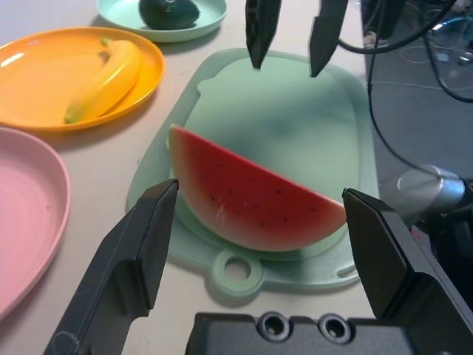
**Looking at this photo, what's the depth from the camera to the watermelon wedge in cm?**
19.3

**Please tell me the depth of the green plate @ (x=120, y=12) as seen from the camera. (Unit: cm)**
45.8

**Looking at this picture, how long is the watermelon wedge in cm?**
11.3

